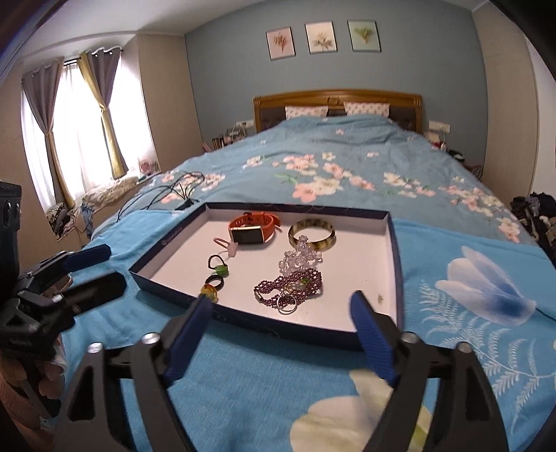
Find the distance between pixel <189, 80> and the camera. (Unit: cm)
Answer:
208 cm
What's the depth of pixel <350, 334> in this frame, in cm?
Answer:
13 cm
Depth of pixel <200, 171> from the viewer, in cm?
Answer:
106 cm
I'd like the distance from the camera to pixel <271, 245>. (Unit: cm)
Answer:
28 cm
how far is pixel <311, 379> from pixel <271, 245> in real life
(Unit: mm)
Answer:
176 mm
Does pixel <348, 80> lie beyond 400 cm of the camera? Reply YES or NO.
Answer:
NO
